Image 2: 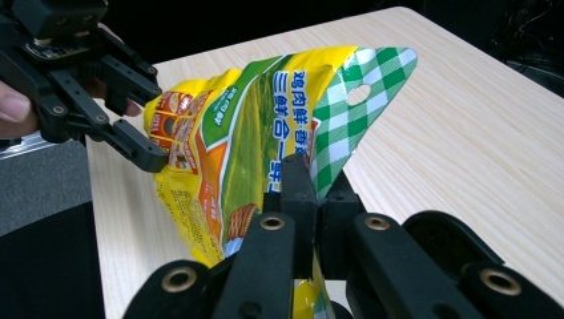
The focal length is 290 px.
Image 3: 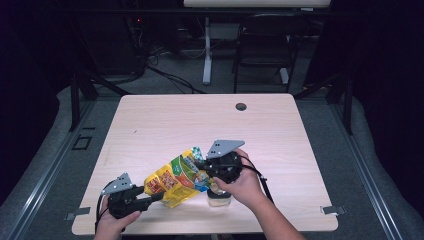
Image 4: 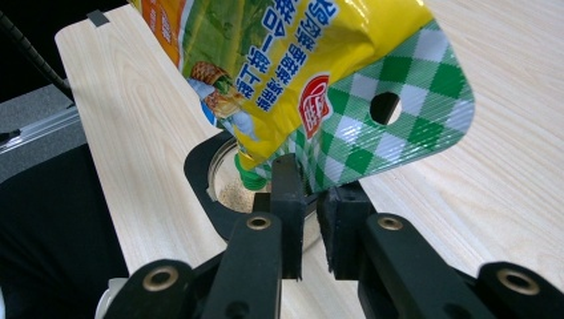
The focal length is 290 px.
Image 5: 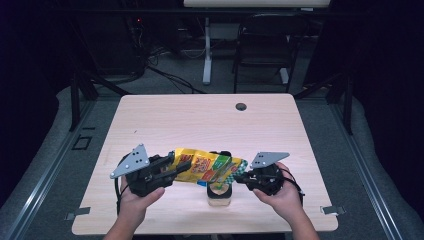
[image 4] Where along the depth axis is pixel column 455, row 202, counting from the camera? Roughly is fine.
233 mm
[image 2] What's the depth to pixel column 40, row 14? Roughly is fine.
175 mm
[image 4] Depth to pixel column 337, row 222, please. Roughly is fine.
79 mm
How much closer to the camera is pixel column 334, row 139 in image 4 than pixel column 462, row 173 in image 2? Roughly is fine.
241 mm
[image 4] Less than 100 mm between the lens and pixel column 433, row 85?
yep
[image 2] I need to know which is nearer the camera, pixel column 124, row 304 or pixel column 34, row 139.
pixel column 124, row 304
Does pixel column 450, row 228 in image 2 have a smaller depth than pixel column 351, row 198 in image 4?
nope
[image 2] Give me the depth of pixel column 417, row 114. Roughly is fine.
376 mm
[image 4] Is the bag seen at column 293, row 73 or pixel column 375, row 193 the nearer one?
the bag seen at column 293, row 73
